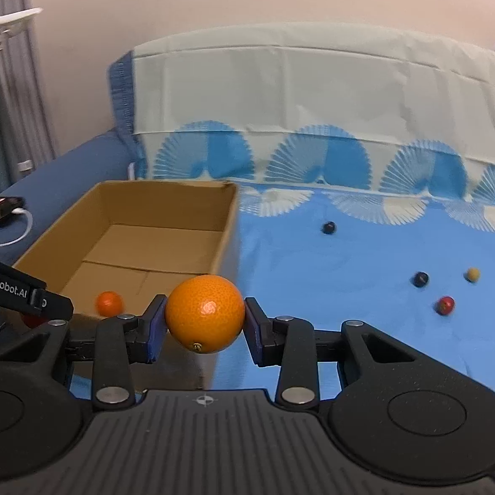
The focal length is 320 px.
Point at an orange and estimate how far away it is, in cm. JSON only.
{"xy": [205, 314], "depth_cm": 11.7}
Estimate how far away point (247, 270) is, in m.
0.544
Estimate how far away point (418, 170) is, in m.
0.660
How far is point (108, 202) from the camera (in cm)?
62.7
